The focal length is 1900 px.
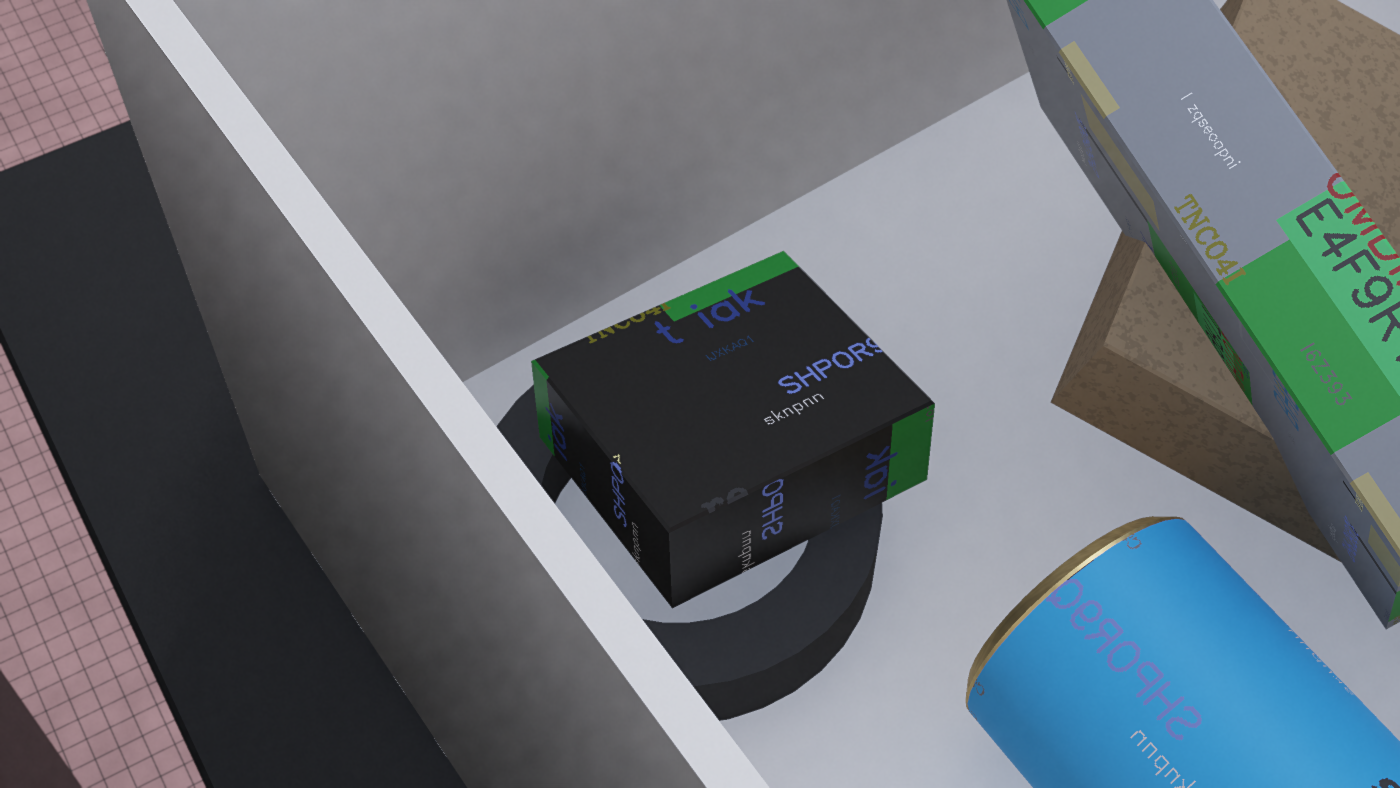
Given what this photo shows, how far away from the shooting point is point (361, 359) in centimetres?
33.6

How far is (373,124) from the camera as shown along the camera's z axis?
46.9cm

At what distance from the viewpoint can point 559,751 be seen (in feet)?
1.180

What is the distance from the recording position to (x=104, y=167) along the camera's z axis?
629 mm

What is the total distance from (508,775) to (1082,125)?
21.4 centimetres

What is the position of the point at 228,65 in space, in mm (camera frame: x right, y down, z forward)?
(-106, -74, 427)

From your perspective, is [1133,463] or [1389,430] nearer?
[1389,430]

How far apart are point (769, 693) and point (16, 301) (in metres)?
0.273

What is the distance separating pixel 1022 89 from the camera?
64.1 cm

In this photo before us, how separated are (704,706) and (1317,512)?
25.1cm

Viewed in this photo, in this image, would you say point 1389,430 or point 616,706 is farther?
point 1389,430

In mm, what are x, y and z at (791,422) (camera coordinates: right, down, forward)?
(23, 7, 488)

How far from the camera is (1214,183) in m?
0.426

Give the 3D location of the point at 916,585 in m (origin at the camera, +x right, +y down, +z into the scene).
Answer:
(0.061, 0.054, 0.535)

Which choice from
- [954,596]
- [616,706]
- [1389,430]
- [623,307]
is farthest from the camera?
[623,307]

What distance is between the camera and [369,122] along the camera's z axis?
0.468m

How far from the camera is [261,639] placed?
53.2 centimetres

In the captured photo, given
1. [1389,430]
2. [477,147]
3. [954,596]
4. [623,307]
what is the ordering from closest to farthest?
1. [1389,430]
2. [477,147]
3. [954,596]
4. [623,307]

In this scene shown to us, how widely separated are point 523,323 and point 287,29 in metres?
0.159

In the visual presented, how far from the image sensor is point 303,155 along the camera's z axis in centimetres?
46.2

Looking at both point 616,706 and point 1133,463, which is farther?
point 1133,463

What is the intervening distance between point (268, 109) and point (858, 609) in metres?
0.205

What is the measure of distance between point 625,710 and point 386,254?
0.243 metres
